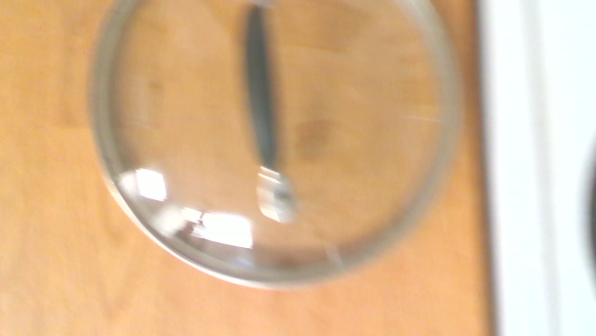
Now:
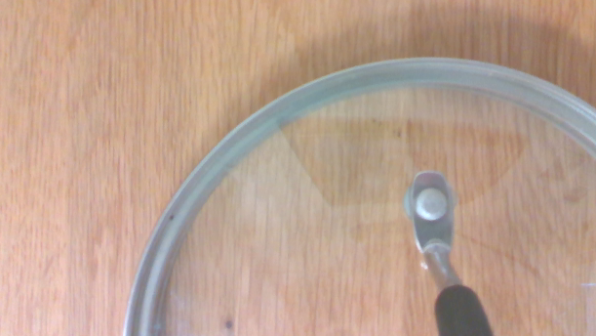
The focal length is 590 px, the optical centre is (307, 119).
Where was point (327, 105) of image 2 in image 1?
out of view
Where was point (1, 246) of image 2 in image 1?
[26, 44]
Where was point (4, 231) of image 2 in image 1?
[28, 34]
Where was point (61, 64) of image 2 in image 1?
out of view
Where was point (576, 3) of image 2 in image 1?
out of view
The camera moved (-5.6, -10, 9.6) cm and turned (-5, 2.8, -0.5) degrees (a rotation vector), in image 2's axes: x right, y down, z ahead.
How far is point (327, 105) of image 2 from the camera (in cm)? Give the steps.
In image 1: out of view, so can't triangulate
Estimated depth: about 18.0 cm
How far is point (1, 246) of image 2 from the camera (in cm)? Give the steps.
In image 1: (26, 44)
Lens distortion: small
Corrected for the turn = (26, 44) rotated by (5, -2.8, 0.5) degrees = (-14, -14)
Shift in y = -14 - 246 = -260 px
Pixels from centre = -14 - 119 = -133 px
Depth = (focal length * move down - pixels from centre * move ahead) / shift = (590 * (-10) - (-133) * 9.6) / (-260) = (-5900 - (-1276.8)) / (-260) = -4623.2 / (-260) = 17.8 cm
